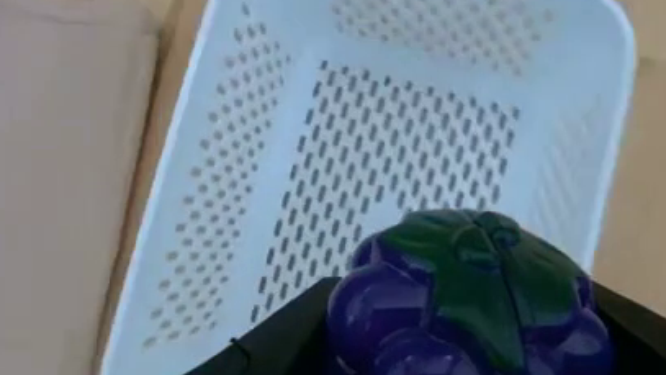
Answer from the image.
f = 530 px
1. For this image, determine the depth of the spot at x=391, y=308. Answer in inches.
3.5
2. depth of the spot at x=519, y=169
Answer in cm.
26.1
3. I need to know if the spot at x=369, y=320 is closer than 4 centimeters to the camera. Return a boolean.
False
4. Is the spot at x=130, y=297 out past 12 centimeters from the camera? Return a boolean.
True
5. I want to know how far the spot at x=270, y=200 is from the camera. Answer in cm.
27.1
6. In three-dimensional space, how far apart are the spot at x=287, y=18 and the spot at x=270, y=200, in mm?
87
